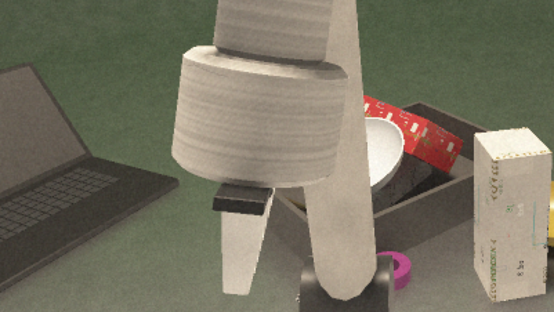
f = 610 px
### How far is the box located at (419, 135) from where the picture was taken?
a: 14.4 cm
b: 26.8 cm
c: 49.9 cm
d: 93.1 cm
d: 93.1 cm

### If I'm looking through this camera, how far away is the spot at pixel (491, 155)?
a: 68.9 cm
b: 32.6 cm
a: 68.9 cm

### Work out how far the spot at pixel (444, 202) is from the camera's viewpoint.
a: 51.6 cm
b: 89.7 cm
b: 89.7 cm

